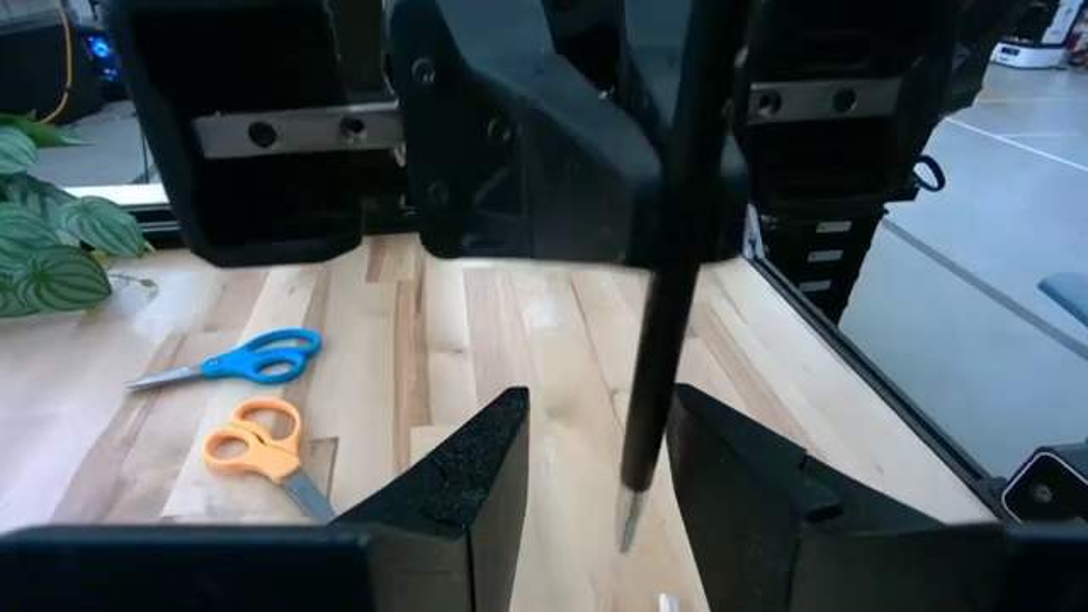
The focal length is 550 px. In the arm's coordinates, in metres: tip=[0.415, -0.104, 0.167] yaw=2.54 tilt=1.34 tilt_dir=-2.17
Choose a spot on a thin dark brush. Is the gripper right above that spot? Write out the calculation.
Thin dark brush: pixel (668, 279)
Going straight down, the gripper lands at: (599, 407)
Gap right in the picture ≈ 0.004 m
Gap up in the picture ≈ -0.020 m (measured in the arm's xy plane; from this camera angle, the point appears above the landing spot)
Picture right, in the arm's axes = (cos(yaw), sin(yaw)) = (cos(2.54), sin(2.54)) = (-0.824, 0.566)
Picture up, in the arm's axes = (-sin(yaw), cos(yaw)) = (-0.566, -0.824)
Move = gap right · picture right + gap up · picture up = 0.004 · (-0.824, 0.566) + (-0.020) · (-0.566, -0.824) = (0.008, 0.019) m
New position = tip + move = (0.415, -0.104) + (0.008, 0.019) = (0.423, -0.085) m
Distance to move = √(0.008² + 0.019²) = 0.021 m
Lined up (within 0.02 m)? 0.021 ≥ 0.02, so no
